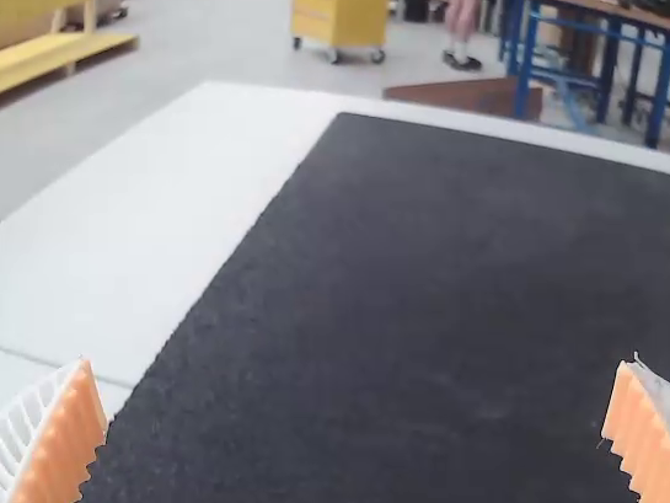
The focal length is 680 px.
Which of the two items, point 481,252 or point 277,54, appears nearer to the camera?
point 481,252

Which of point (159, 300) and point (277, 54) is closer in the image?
point (159, 300)

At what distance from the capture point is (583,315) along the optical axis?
0.521 m

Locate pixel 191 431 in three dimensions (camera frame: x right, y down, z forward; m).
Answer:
(-0.084, 0.103, 0.374)

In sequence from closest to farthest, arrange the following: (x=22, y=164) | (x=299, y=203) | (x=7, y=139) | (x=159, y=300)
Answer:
1. (x=159, y=300)
2. (x=299, y=203)
3. (x=22, y=164)
4. (x=7, y=139)

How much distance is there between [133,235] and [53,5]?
4.598 metres

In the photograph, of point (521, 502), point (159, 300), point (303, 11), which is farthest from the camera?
point (303, 11)

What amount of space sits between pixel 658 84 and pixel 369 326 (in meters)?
2.558

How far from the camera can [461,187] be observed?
755 millimetres

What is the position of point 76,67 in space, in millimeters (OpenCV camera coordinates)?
(-1805, -1287, 4232)

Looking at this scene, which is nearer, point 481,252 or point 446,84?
point 481,252

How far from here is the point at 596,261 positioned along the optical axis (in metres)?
0.615

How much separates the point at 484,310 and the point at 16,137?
10.007 ft

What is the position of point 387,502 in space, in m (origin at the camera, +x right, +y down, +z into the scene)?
(0.027, 0.132, 0.337)

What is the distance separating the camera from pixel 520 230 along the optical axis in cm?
65.9

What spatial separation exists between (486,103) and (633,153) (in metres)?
1.888

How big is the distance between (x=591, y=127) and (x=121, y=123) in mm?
2472

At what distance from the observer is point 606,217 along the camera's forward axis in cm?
72.0

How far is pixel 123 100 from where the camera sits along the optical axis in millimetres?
3507

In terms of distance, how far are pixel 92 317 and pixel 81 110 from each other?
319.4cm

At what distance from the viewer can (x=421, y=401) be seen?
415mm

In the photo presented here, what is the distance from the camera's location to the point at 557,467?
1.196 ft

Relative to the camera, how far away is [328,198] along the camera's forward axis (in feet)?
2.266
